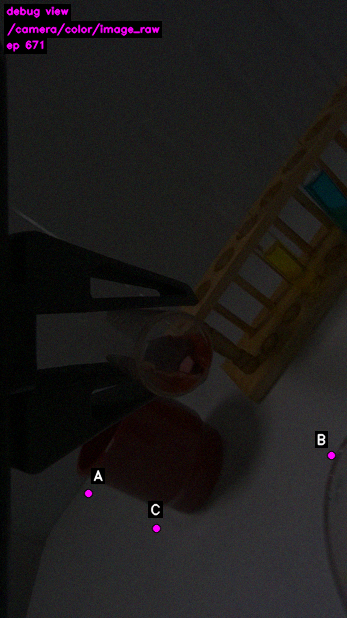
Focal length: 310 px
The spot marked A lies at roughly 0.444 meters from the camera.
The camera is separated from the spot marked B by 0.170 meters.
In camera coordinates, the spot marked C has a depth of 0.267 meters.
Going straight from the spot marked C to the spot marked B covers 0.178 meters.
